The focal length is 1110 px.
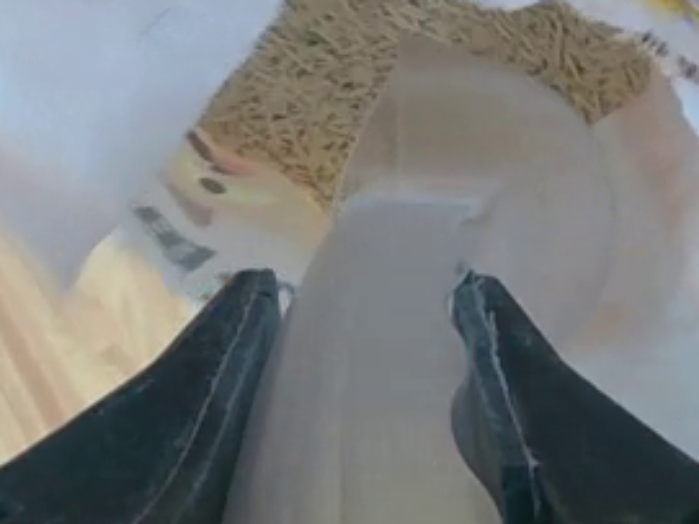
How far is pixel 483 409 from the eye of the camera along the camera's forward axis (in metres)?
0.10

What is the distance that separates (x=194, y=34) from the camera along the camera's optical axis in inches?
5.38

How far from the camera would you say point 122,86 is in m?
0.13

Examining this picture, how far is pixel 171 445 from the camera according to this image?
0.09 m

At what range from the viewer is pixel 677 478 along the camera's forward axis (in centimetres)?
8.1

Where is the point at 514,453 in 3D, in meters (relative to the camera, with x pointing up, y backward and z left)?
(-0.015, -0.087, -0.013)

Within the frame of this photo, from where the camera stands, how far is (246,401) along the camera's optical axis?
0.11 m

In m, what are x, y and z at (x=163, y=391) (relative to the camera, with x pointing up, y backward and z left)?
(-0.012, -0.102, 0.017)

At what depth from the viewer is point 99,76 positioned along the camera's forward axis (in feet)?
0.43

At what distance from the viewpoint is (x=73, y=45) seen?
0.430 feet

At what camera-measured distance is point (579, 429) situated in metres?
0.09
